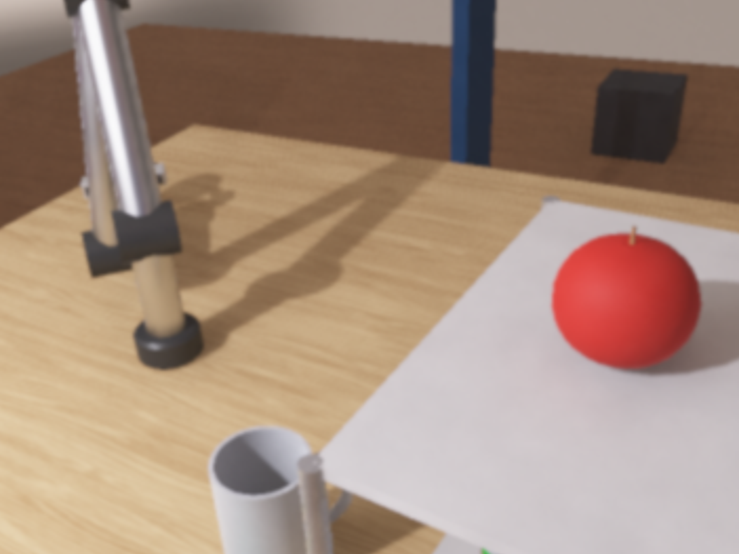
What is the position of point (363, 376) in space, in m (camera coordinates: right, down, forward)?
(-0.008, 0.104, 0.848)

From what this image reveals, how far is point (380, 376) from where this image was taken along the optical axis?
0.847 m

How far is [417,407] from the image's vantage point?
46.2 cm

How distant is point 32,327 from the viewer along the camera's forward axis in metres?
0.953

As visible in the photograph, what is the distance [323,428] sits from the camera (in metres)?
0.779

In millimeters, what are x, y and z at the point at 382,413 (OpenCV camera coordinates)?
(6, 77, 458)

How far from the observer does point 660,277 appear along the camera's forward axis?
0.445 m

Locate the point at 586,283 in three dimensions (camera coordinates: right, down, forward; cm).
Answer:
(11.8, 0.4, 45.5)

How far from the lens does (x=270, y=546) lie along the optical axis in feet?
1.902

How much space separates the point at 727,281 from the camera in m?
0.565

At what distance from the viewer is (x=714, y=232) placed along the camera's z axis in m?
0.624

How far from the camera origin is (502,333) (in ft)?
1.712
